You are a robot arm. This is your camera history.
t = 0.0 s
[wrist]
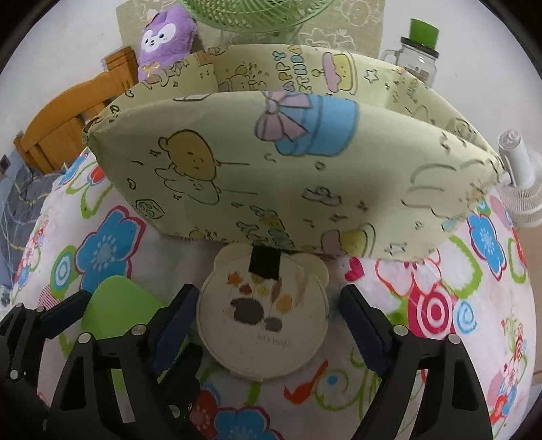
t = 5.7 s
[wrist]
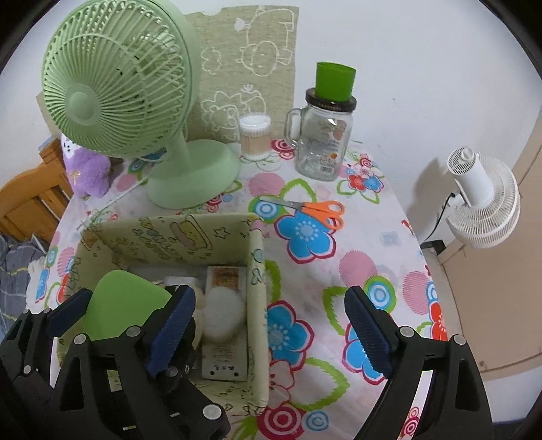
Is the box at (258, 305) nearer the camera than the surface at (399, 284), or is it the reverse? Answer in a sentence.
Looking at the box at (258, 305) and the surface at (399, 284), what sits nearer the lens is the box at (258, 305).
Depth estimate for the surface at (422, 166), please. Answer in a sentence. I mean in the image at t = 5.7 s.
The camera is separated from the surface at (422, 166) by 494 mm.
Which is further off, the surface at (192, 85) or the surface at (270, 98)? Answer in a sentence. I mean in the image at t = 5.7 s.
Of the surface at (192, 85) and the surface at (270, 98), the one farther from the camera is the surface at (270, 98).
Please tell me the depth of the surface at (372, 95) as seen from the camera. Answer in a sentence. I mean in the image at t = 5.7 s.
From the lens, the surface at (372, 95) is about 330 mm away.
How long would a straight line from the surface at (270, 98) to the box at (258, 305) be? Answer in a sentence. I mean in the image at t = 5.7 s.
Going straight from the surface at (270, 98) to the box at (258, 305) covers 367 mm.
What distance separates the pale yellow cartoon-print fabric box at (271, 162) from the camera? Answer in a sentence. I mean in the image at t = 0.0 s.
The estimated depth of the pale yellow cartoon-print fabric box at (271, 162) from the camera is 66 mm.
